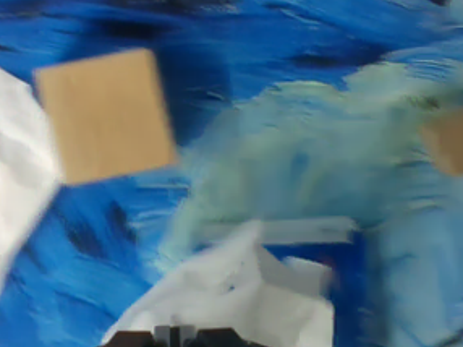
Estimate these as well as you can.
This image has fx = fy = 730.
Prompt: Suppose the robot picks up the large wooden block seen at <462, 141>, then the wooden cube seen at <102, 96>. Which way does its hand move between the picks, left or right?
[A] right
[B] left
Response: [B] left

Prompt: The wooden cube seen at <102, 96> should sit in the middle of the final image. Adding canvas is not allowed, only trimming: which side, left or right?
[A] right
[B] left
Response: [A] right

